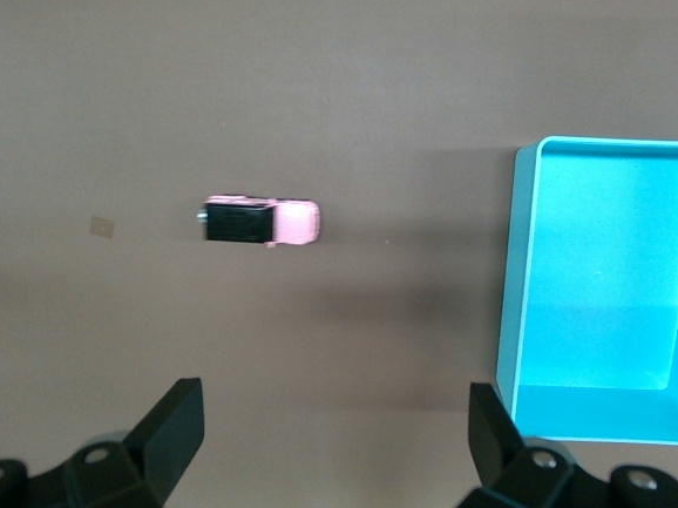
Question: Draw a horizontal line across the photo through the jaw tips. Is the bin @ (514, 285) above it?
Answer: Yes

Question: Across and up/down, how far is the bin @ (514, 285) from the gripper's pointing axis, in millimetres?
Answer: Right 175 mm, down 44 mm

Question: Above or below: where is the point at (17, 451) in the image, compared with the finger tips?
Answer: Below

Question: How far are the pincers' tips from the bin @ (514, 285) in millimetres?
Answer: Around 384 mm

